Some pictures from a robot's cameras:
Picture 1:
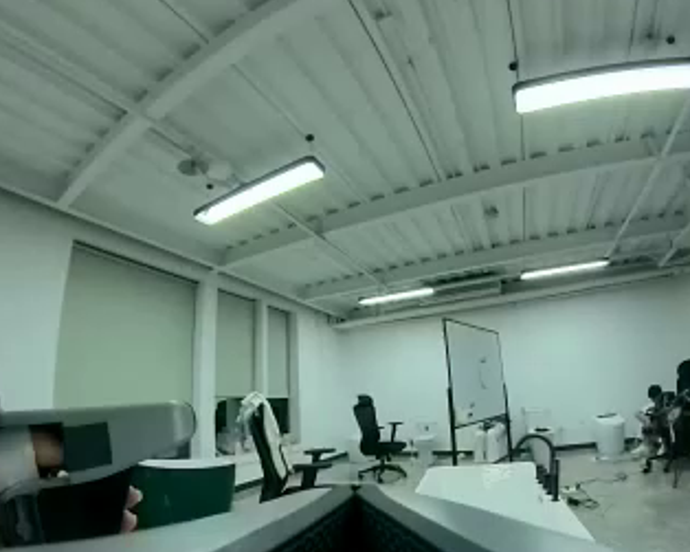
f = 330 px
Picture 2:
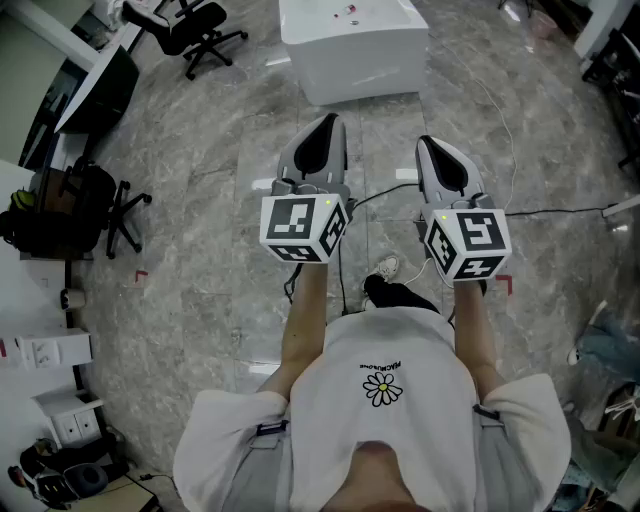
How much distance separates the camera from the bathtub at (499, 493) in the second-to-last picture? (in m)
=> 1.49 m, roughly.
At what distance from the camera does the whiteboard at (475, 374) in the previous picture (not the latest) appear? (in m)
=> The whiteboard at (475, 374) in the previous picture (not the latest) sits about 2.66 m away.
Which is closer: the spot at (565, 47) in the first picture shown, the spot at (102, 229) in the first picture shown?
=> Looks like the spot at (565, 47) in the first picture shown.
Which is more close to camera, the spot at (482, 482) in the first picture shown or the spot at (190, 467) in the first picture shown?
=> The spot at (482, 482) in the first picture shown, it seems.
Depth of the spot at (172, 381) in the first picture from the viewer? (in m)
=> Its depth is about 3.33 m.
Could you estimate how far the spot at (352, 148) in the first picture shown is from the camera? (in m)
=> Depth: 2.43 m.
